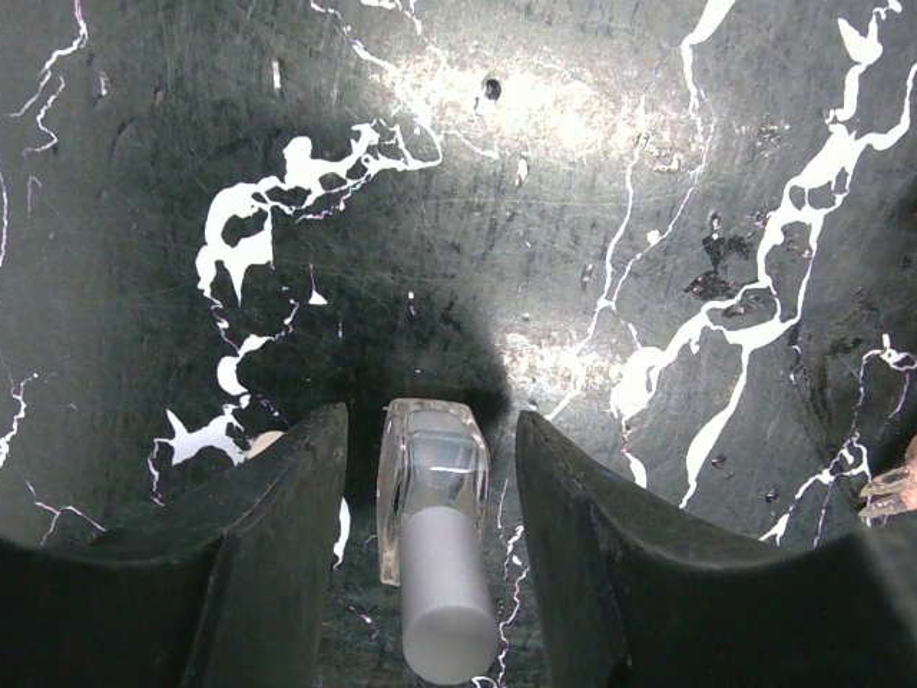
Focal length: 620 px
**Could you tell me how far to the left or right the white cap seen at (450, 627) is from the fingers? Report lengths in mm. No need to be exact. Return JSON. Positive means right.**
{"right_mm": 4}

